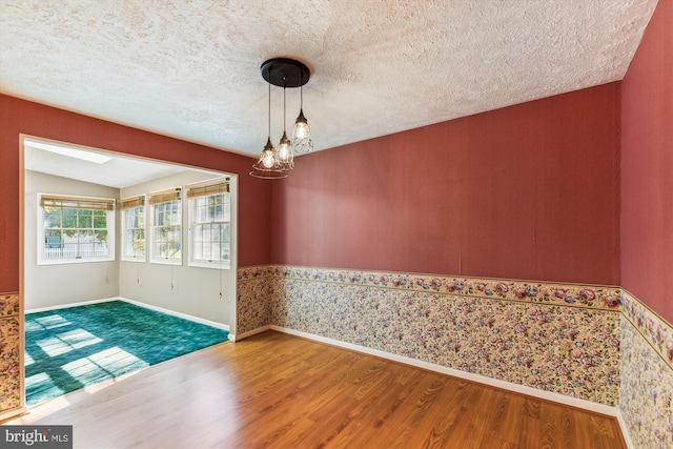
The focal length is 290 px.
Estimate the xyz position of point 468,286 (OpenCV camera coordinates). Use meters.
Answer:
(1.28, 0.60, 2.76)

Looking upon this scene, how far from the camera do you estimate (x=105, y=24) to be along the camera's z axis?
60.7 inches

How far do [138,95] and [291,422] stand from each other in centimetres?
287

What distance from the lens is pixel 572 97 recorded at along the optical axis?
2344 mm

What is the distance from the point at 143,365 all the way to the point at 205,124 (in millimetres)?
2707

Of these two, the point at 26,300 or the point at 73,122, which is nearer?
the point at 73,122

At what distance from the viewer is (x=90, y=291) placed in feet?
19.9

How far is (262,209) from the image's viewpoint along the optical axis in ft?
14.2

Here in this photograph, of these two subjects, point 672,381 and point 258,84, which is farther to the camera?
point 258,84

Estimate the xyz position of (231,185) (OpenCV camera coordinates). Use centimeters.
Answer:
(-149, -55, 407)

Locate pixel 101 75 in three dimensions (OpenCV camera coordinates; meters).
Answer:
(-1.69, -1.07, 2.04)

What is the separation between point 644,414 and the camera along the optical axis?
5.43 feet

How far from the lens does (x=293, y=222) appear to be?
13.7ft

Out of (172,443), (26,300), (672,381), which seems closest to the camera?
(672,381)

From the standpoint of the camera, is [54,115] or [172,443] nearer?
[172,443]

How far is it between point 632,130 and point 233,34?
2.60 metres

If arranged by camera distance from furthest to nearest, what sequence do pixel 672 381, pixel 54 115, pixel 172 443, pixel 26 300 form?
1. pixel 26 300
2. pixel 54 115
3. pixel 172 443
4. pixel 672 381

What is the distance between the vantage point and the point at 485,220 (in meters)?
2.72

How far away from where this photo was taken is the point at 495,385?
262cm

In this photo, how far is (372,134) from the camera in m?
3.35

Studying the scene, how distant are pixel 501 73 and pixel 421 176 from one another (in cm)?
121

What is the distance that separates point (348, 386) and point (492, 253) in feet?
6.03

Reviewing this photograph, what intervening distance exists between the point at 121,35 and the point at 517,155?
120 inches
